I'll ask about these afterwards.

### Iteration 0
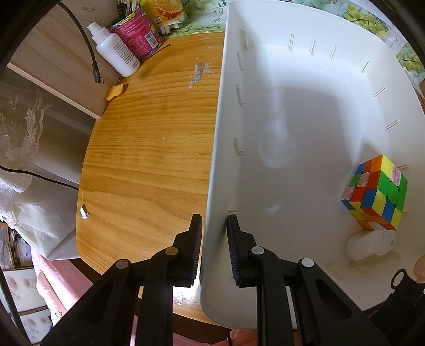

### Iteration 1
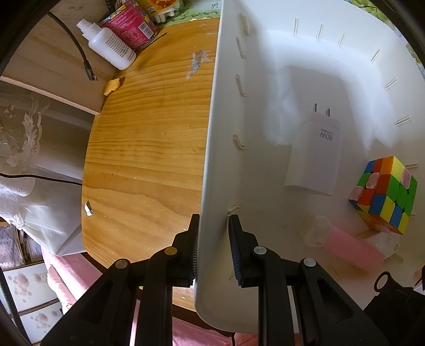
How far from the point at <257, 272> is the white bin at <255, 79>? approximately 169 millimeters
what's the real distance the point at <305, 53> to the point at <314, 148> approximately 166 millimeters
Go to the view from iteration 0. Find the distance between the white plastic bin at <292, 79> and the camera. approximately 164 millimeters
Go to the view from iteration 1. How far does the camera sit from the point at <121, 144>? approximately 184 millimeters
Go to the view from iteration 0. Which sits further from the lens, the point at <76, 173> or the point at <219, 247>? the point at <76, 173>
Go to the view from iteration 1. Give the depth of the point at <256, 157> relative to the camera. approximately 142 millimeters
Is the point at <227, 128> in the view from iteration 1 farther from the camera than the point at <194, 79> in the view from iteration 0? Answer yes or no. no
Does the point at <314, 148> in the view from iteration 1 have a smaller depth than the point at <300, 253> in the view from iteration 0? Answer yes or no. yes
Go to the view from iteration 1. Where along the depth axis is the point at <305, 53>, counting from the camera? approximately 141 millimeters
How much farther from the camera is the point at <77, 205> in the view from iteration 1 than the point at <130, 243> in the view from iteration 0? 91 millimeters
